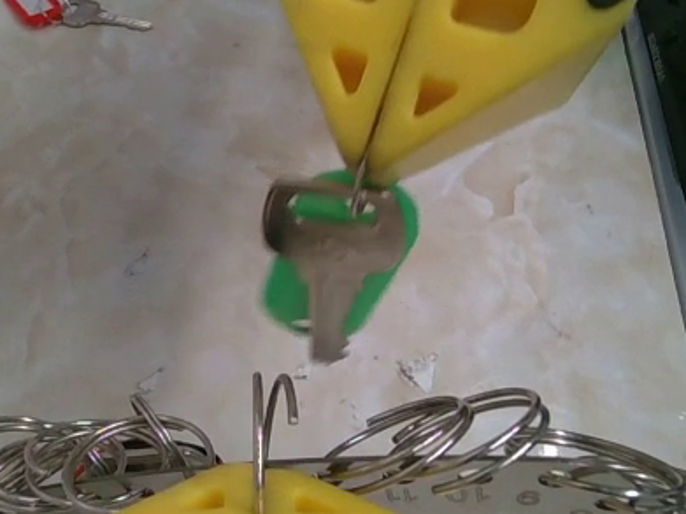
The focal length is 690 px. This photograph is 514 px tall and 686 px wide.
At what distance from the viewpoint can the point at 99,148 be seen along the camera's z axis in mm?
303

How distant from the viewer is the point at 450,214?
1.009 feet

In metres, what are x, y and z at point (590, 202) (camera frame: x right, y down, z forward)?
(0.110, -0.024, 0.324)

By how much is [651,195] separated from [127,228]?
23.6cm

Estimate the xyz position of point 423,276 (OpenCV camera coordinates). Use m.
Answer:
(0.032, 0.008, 0.284)

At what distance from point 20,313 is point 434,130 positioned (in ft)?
0.67

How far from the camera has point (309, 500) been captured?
83mm

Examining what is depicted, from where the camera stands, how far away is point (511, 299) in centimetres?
28.4

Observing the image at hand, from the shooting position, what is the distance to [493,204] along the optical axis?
31.5 cm

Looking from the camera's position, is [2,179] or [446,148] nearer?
[446,148]

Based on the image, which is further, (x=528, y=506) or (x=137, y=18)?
(x=137, y=18)

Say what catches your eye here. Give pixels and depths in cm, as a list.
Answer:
- green key [323,257]: 11.3 cm

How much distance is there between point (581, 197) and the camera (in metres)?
0.33

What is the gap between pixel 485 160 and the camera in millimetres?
332

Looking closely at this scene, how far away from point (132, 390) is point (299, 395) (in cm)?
5.8

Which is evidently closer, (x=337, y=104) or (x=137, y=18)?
(x=337, y=104)

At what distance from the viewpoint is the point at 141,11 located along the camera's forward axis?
0.37m

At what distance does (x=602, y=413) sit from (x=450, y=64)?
0.20 meters
